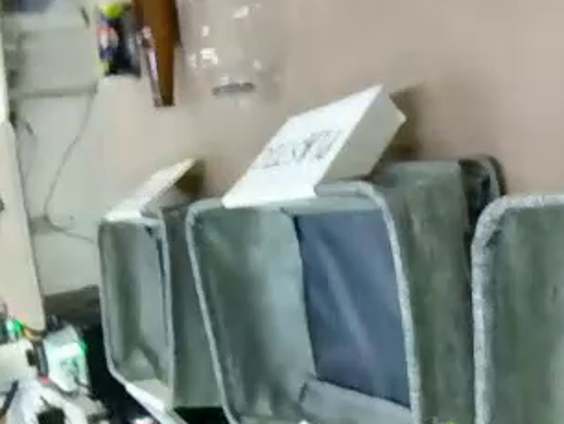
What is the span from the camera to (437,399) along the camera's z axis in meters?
0.362

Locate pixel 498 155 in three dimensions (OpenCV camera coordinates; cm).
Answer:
(13.8, -3.8, 41.6)

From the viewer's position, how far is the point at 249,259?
0.600 m

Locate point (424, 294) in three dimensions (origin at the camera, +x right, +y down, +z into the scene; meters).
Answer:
(0.078, 0.043, 0.359)

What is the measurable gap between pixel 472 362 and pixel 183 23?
1.833 feet

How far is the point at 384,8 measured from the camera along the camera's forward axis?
49.4cm

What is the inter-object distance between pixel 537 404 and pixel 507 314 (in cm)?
5.6

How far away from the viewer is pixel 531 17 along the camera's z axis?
14.64 inches

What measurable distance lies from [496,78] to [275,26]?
0.914 feet

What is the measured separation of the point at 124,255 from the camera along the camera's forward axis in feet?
2.816

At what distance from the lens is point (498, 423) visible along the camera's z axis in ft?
0.990

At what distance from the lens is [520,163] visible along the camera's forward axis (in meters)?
0.400

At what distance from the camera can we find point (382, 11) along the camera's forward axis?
1.630 feet

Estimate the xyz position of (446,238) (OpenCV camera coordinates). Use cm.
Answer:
(9.3, 1.3, 37.2)

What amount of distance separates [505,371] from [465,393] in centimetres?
7.9

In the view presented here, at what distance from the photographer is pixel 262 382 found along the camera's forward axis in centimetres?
61.4

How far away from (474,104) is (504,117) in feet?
0.093
